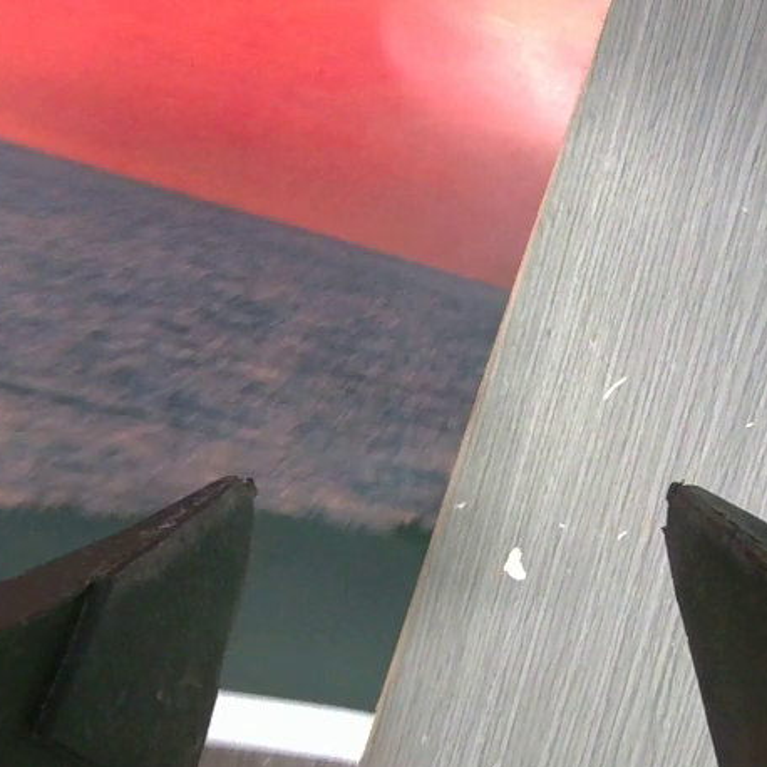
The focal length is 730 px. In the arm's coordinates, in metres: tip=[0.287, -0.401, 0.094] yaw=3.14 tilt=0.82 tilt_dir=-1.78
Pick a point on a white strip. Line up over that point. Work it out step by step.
White strip: at (260, 724)
Where the gripper would land: (414, 451)
Error right in the image ~ -0.046 m
Error up in the image ~ -0.080 m
Image right, in the arm's axes = (cos(yaw), sin(yaw)) = (cos(3.14), sin(3.14)) = (-1.000, 0.002)
Image up, in the arm's axes = (-sin(yaw), cos(yaw)) = (-0.002, -1.000)
Move = error right * image right + error up * image up = -0.046 * (-1.000, 0.002) + (-0.080) * (-0.002, -1.000) = (0.046, 0.080) m
Goal = tip + move = (0.287, -0.401) + (0.046, 0.080) = (0.333, -0.321) m
Distance to move = sqrt(0.046**2 + 0.080**2) = 0.092 m
Lined up already (within 0.02 m)? 0.092 >= 0.02, so no
